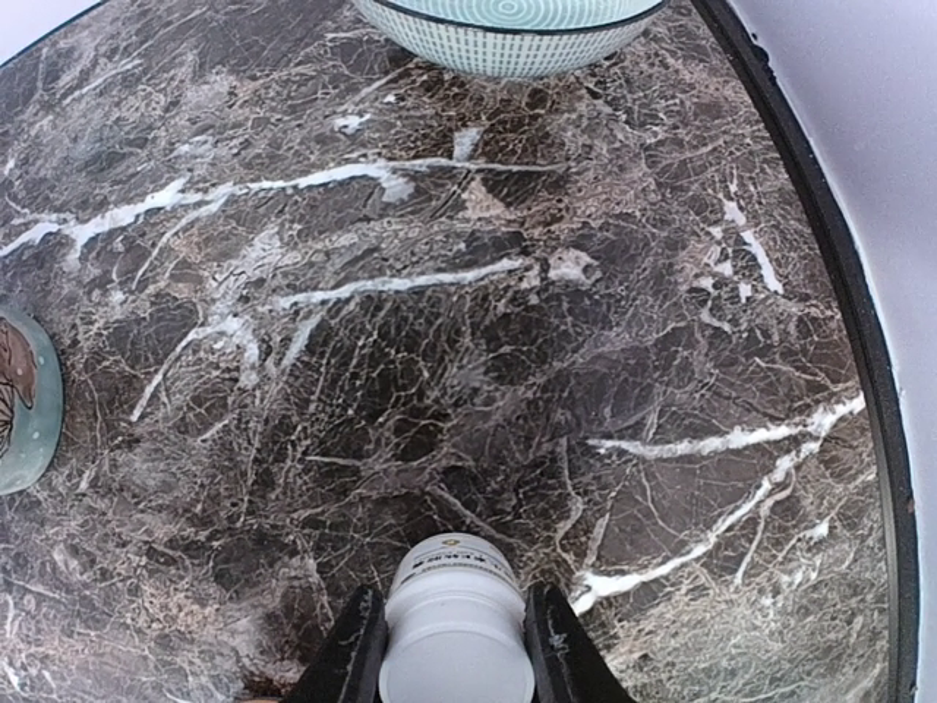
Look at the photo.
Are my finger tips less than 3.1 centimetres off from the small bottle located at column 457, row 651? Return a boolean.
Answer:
True
